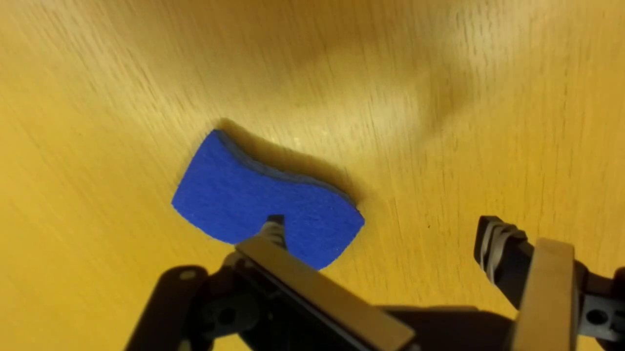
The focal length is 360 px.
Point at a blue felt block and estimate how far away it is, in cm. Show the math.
Pixel: (233, 190)
Edges: (188, 168), (344, 248)
Apparent size = √((344 - 188)² + (248 - 168)²) = 175 px
Physical size ≈ 11.1 cm
Depth = focal length × physical size / apparent size = 360 × 11.1 / 175 = 22.8 cm
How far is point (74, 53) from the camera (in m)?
0.20
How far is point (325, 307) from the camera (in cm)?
8.6
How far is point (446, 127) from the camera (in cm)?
20.4
